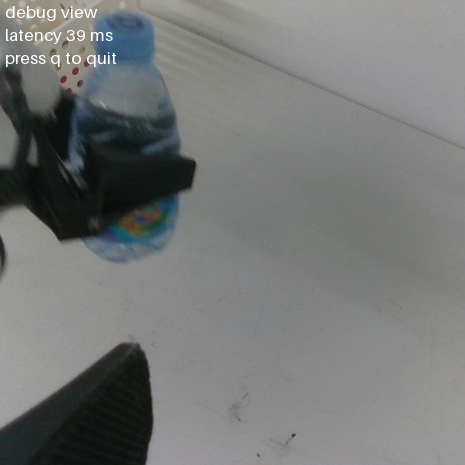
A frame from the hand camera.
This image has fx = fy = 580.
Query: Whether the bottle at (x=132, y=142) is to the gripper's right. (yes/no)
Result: No.
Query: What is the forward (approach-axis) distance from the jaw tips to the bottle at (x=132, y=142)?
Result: Around 22.1 cm forward.
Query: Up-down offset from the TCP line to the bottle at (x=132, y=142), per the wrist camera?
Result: Approximately 0.8 cm up.
